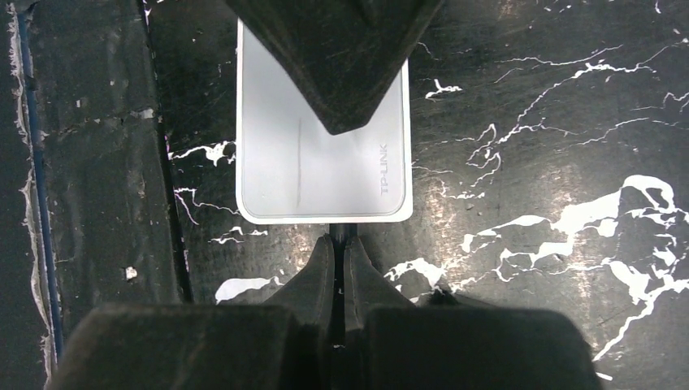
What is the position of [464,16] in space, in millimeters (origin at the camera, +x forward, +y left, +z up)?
(161, -55, 84)

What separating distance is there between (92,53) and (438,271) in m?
0.201

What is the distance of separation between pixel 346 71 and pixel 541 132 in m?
0.110

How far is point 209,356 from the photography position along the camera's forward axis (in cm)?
3.1

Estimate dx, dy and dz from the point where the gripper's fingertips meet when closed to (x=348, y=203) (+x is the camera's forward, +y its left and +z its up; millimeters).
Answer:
(-14, -9, 16)

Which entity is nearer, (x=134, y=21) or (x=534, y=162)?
(x=534, y=162)

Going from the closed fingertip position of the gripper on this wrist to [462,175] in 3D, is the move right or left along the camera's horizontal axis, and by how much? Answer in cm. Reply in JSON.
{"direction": "right", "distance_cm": 6.0}

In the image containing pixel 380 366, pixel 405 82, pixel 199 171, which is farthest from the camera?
pixel 199 171

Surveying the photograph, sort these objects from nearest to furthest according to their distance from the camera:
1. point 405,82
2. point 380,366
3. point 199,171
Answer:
point 380,366 → point 405,82 → point 199,171

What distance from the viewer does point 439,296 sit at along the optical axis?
0.152m

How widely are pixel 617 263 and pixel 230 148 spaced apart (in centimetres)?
17.7

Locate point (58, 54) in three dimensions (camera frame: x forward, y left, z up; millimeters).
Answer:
(178, 147, 74)

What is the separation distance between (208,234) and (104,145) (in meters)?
0.071

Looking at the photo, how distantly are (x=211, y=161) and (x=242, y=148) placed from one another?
0.033m

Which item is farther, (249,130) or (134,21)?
(134,21)

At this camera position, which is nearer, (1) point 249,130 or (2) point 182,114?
(1) point 249,130

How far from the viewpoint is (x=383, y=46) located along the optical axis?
80 mm

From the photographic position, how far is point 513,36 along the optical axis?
158 mm

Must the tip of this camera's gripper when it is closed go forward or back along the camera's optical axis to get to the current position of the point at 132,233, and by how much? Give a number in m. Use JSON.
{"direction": "forward", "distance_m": 0.019}

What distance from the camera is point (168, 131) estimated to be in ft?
0.552

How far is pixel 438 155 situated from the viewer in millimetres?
157

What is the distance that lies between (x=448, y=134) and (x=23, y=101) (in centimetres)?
20.9

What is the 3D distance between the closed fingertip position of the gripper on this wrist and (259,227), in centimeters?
3.4

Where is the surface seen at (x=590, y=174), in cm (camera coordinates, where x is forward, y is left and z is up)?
(15.1, -10.6, 1.1)

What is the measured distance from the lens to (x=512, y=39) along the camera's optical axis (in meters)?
0.158

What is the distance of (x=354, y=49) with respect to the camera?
8.1 cm

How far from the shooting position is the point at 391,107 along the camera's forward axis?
13.7cm
